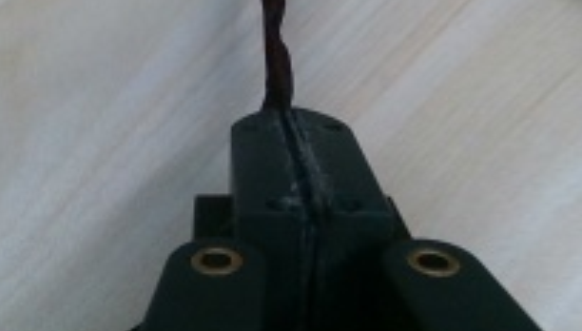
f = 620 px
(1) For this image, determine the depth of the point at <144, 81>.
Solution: 130mm
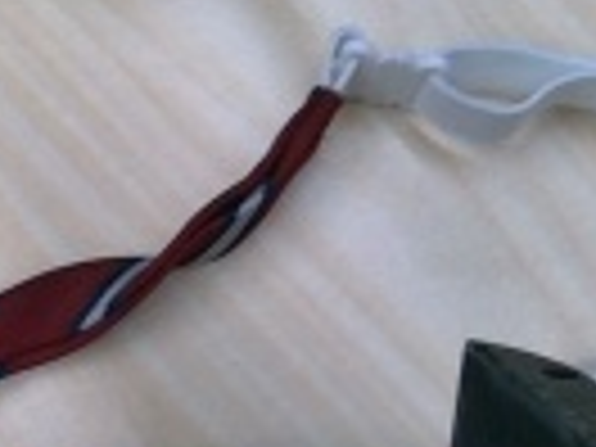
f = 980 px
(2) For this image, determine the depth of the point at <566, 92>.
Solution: 176mm
